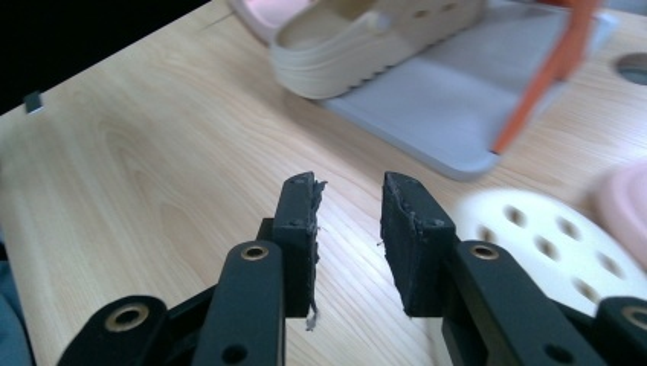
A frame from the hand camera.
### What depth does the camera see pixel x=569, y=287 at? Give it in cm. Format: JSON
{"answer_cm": 13.8}

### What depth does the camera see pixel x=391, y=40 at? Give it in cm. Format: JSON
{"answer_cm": 31.6}

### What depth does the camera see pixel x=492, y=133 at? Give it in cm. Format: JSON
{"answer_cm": 26.7}

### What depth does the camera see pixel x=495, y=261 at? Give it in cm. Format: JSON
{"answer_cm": 6.8}

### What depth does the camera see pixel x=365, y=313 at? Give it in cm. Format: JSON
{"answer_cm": 21.2}

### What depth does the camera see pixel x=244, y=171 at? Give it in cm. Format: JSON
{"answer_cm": 30.2}

